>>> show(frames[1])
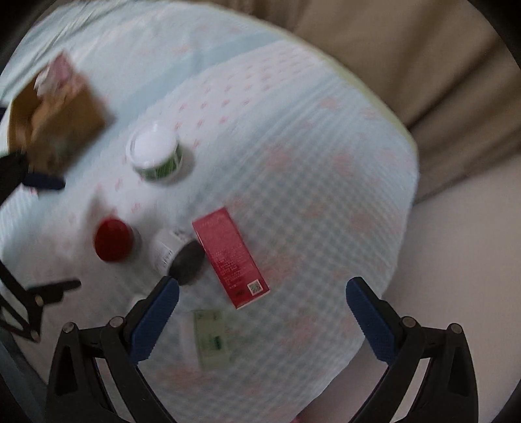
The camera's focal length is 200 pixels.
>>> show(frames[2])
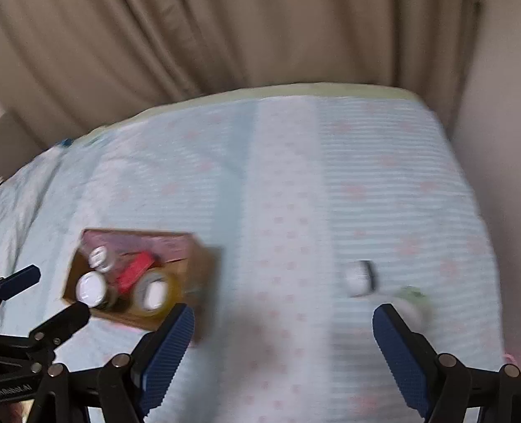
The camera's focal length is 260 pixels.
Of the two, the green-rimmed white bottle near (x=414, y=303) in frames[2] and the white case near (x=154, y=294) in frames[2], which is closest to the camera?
The green-rimmed white bottle.
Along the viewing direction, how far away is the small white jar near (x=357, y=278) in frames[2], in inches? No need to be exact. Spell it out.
Fourteen inches.
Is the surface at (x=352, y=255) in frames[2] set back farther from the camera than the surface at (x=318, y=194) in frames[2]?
No.
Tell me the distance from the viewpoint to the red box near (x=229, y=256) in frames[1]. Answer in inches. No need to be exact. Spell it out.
Seven inches.
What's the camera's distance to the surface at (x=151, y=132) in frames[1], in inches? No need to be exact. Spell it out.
Eight inches.
